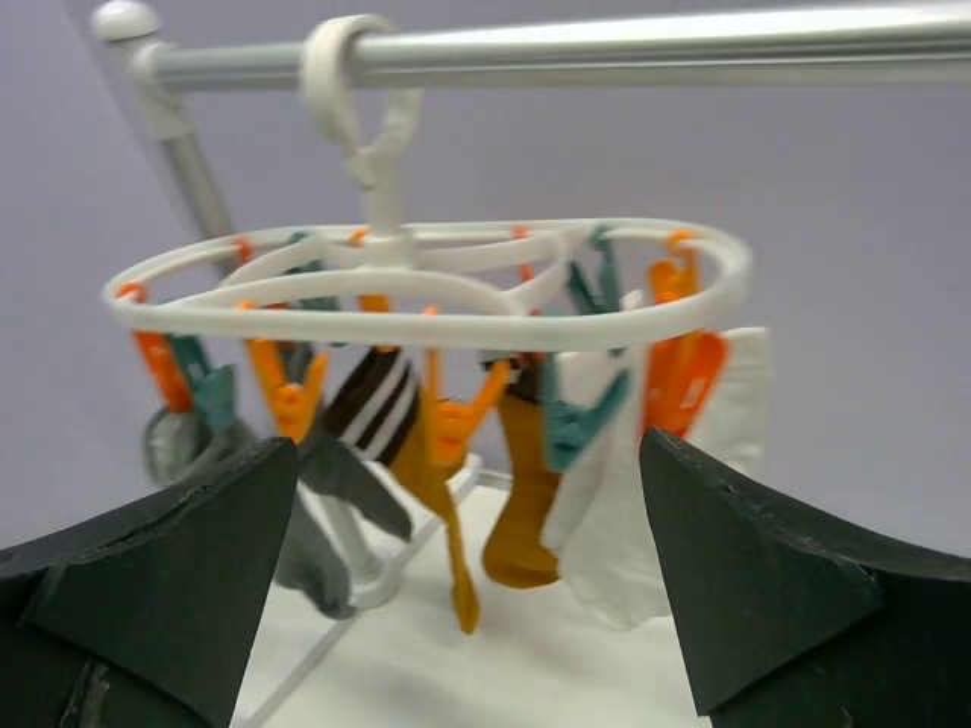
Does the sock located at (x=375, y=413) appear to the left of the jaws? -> yep
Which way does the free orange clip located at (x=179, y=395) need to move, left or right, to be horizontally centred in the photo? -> right
